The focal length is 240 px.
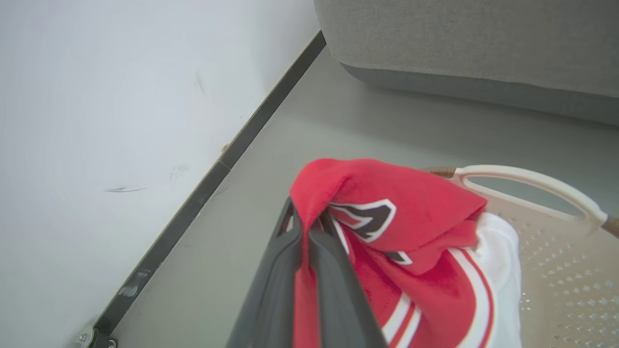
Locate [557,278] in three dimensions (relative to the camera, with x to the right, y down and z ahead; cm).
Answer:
(25.9, 11.6, 23.0)

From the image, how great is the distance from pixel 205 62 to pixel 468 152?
556 millimetres

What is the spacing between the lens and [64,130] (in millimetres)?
376

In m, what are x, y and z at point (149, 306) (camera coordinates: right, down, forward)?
(-0.370, 0.326, 0.533)

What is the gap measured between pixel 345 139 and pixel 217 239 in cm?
37.6

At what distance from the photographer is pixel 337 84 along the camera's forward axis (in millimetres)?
639

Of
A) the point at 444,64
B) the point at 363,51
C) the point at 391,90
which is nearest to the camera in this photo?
the point at 444,64

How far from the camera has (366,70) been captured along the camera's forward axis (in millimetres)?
441

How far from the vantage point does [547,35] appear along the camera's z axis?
0.773 feet

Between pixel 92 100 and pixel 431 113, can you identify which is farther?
pixel 431 113

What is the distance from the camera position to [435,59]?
33.6 cm

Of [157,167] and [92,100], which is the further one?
[157,167]

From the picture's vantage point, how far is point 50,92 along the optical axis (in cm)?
34.7

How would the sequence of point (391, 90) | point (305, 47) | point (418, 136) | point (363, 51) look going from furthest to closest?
point (305, 47), point (391, 90), point (418, 136), point (363, 51)

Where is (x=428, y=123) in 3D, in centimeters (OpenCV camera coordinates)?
(24.2, -8.6, 47.6)

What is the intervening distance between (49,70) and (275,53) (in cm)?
45.8

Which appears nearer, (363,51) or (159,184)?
(363,51)

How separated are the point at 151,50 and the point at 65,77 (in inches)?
5.60

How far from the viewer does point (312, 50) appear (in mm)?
728

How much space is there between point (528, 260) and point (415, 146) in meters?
0.26

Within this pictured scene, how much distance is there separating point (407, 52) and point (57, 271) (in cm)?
74.1

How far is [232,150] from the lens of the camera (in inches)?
24.88

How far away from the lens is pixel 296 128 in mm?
619
